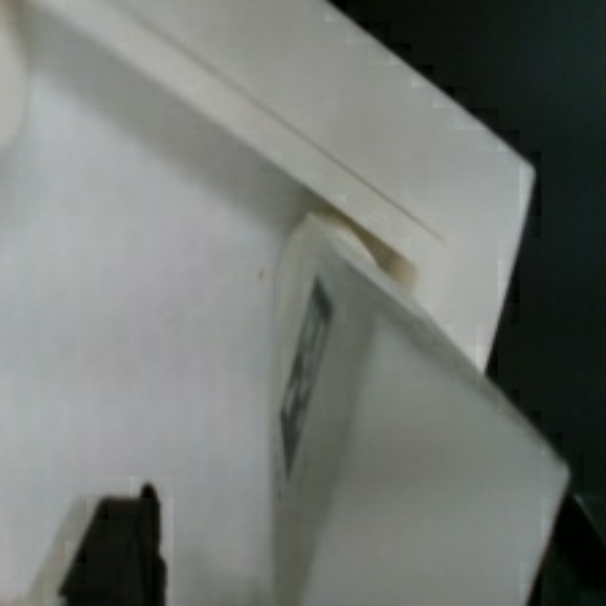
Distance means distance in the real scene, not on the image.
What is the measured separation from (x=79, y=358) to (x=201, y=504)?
0.163 ft

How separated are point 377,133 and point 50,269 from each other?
106 mm

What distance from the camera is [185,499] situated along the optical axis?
0.15 metres

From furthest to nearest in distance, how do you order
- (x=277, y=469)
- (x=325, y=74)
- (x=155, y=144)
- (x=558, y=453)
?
(x=558, y=453)
(x=155, y=144)
(x=325, y=74)
(x=277, y=469)

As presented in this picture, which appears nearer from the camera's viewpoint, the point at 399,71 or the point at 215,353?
the point at 399,71

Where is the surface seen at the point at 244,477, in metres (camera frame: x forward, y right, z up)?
(0.154, -0.023, -0.036)

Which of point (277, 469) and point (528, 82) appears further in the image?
point (528, 82)

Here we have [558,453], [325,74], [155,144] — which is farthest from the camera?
[558,453]

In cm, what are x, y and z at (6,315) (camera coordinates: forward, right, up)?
(13.9, -9.8, -0.3)

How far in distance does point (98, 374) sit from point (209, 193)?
51 millimetres

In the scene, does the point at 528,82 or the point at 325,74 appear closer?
the point at 325,74

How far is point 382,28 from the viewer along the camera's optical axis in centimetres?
13.8

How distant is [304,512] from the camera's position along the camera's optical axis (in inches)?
2.67

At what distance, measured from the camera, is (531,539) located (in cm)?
6.2

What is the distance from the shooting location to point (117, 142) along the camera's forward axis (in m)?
0.14

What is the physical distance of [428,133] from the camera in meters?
0.12

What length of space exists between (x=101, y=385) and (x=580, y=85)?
0.17m

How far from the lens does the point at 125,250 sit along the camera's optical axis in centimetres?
13.9

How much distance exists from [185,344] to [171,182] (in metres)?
0.03

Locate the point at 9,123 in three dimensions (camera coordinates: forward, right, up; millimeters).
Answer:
(130, -91, 30)

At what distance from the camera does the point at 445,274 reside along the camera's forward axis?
12.2cm

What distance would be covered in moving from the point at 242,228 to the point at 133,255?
0.04 m

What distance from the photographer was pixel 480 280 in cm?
12.4
